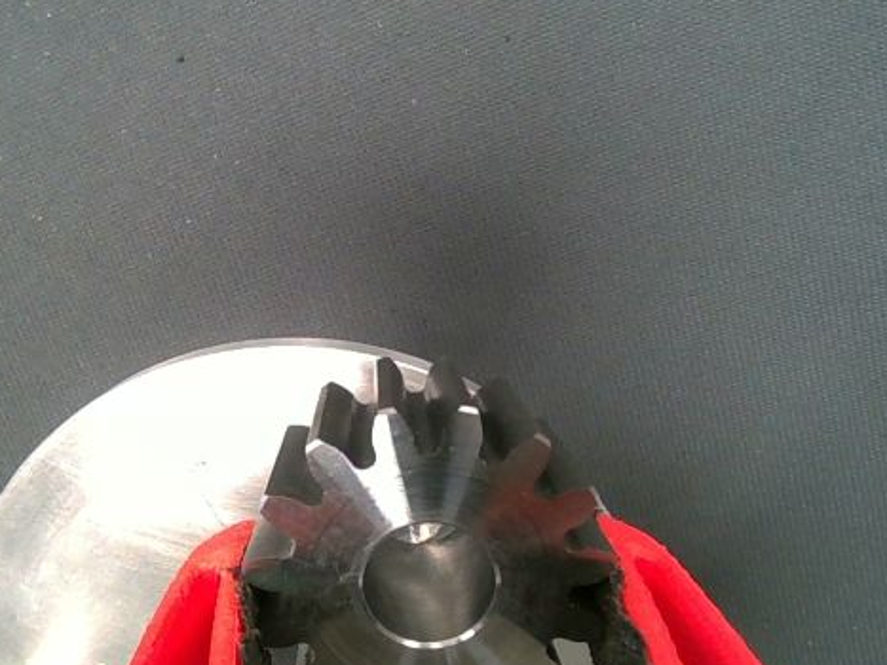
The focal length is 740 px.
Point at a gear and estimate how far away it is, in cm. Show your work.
Position in the image: (416, 553)
Edge pixels: (265, 498), (585, 605)
Span in pixels = sqrt((585 - 265)^2 + (605 - 498)^2) = 337 px
Physical span ≈ 3.8 cm
Depth = focal length * physical span / span in pixels = 740 * 3.8 / 337 = 8.3 cm
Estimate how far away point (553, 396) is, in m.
0.134
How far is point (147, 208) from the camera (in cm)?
12.9
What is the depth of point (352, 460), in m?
0.080
